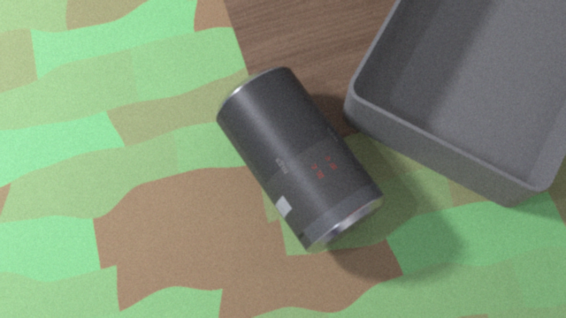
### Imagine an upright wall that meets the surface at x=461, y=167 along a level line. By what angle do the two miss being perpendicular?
90°

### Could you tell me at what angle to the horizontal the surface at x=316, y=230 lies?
43°

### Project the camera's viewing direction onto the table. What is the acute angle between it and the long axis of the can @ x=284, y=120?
33°

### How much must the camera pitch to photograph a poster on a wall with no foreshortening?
75°

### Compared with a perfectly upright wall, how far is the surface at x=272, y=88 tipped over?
76°

